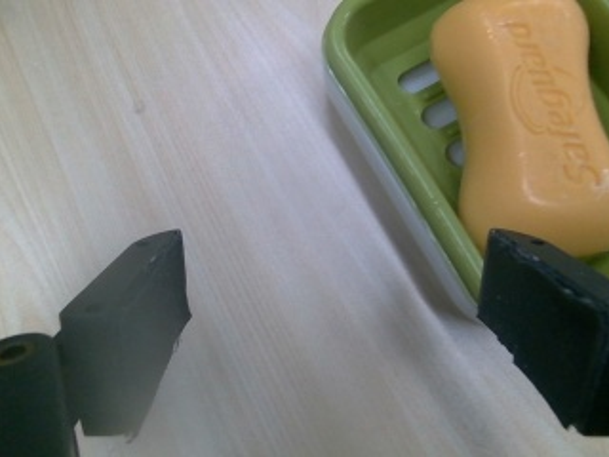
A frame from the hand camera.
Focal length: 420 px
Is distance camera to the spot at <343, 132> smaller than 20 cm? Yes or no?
Yes
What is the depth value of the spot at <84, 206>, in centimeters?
It's roughly 17.5 cm from the lens.
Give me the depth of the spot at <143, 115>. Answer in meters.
The depth is 0.182 m.
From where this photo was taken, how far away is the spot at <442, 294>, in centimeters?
Around 15.6 cm.
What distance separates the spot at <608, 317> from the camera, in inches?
Roughly 2.5 in.
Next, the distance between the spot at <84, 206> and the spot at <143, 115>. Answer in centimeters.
That's roughly 4.7 cm.
